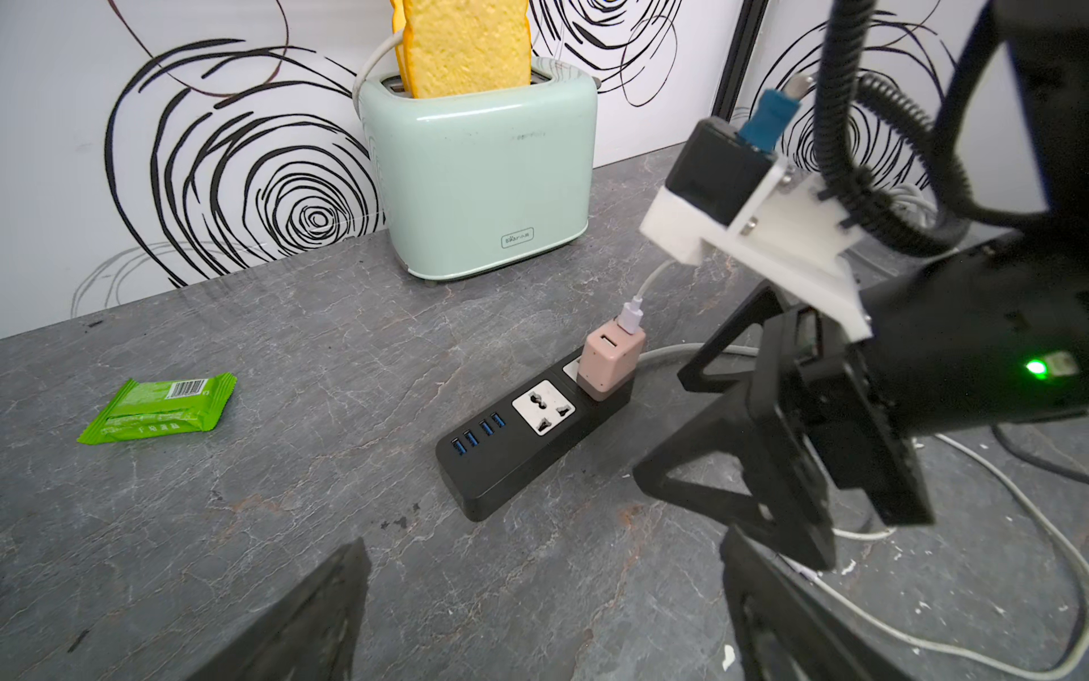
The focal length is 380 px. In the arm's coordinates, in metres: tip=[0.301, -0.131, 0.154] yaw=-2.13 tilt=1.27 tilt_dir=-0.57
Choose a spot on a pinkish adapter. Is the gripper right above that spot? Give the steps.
Pinkish adapter: pixel (610, 360)
Spot straight below the gripper: (531, 668)
Error right in the image: about 0.046 m
Error up in the image: about 0.137 m
Image right, in the arm's axes = (cos(yaw), sin(yaw)) = (cos(-2.13), sin(-2.13)) = (-0.531, -0.848)
Image up, in the arm's axes = (-sin(yaw), cos(yaw)) = (0.848, -0.531)
Move = error right * image right + error up * image up = 0.046 * (-0.531, -0.848) + 0.137 * (0.848, -0.531) = (0.092, -0.112) m
Target = tip + move = (0.301, -0.131) + (0.092, -0.112) = (0.393, -0.243) m
Length of the move = sqrt(0.092^2 + (-0.112)^2) = 0.145 m
Lined up (within 0.02 m)? 0.145 >= 0.02, so no
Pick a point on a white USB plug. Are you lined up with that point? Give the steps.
White USB plug: pixel (629, 316)
Spot straight below the gripper: (531, 668)
Error right in the image: about 0.060 m
Error up in the image: about 0.160 m
Image right, in the arm's axes = (cos(yaw), sin(yaw)) = (cos(-2.13), sin(-2.13)) = (-0.531, -0.848)
Image up, in the arm's axes = (-sin(yaw), cos(yaw)) = (0.848, -0.531)
Move = error right * image right + error up * image up = 0.060 * (-0.531, -0.848) + 0.160 * (0.848, -0.531) = (0.104, -0.136) m
Target = tip + move = (0.301, -0.131) + (0.104, -0.136) = (0.405, -0.267) m
Length of the move = sqrt(0.104^2 + (-0.136)^2) = 0.171 m
Lined up (within 0.02 m)? 0.171 >= 0.02, so no
